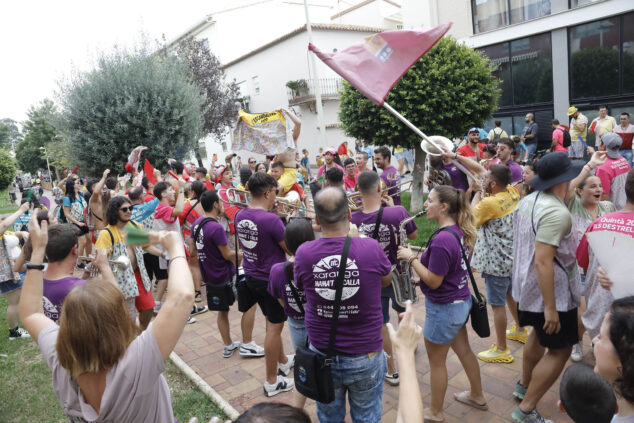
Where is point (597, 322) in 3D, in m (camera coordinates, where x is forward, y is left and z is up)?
(2.95, -1.98, -0.78)

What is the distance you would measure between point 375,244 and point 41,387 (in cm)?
461

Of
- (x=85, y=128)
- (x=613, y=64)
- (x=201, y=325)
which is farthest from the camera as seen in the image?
(x=613, y=64)

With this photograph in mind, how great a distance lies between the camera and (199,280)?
6848 millimetres

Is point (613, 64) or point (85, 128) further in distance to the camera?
point (613, 64)

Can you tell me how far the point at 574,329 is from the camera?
10.5 ft

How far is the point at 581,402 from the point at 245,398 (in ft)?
9.71

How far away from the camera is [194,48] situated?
2769 centimetres

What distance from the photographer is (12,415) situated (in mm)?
4398

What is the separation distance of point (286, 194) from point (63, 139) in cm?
857

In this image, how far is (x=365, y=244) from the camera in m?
2.67

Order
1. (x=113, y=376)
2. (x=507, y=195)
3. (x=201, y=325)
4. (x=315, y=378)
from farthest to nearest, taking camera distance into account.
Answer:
(x=201, y=325)
(x=507, y=195)
(x=315, y=378)
(x=113, y=376)

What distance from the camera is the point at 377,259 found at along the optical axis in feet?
8.72

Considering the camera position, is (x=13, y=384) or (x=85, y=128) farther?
(x=85, y=128)

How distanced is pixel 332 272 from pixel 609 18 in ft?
56.2

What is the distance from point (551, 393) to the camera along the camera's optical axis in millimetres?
3652

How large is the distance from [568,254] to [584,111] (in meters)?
15.3

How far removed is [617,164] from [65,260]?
6.42 metres

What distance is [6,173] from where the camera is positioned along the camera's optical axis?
92.6 feet

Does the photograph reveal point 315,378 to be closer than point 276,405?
No

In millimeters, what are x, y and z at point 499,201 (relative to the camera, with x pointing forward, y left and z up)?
(4164, -1820, 100)

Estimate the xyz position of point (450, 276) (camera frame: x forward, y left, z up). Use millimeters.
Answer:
(3275, -1047, -510)

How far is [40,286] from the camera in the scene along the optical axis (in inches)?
97.8
